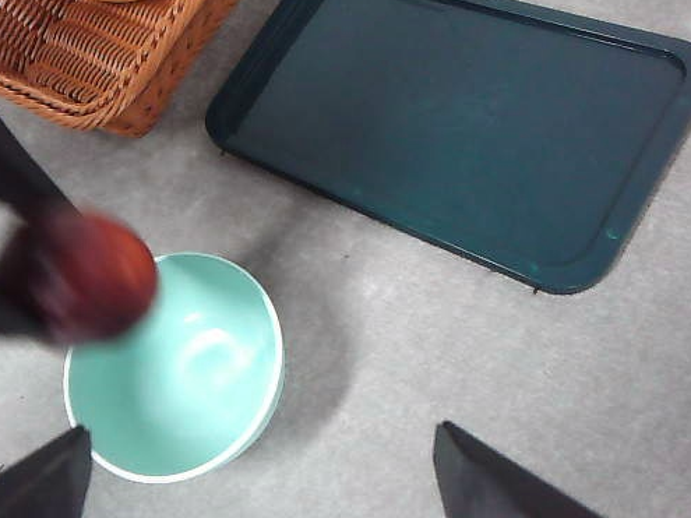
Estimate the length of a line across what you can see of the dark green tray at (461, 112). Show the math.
Real span ≈ 27.0 cm
Edge pixels: (270, 18), (660, 185)
Span in pixels = √((660 - 270)² + (185 - 18)²) = 424 px
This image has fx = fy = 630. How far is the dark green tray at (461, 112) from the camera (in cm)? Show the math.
Distance = focal length · real span / span in pixels = 630 · 27.0 / 424 = 40.1 cm
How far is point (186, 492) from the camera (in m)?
0.350
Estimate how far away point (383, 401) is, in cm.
33.4
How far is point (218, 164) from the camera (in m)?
0.423
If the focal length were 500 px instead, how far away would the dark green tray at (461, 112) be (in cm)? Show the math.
Distance = focal length · real span / span in pixels = 500 · 27.0 / 424 = 31.8 cm
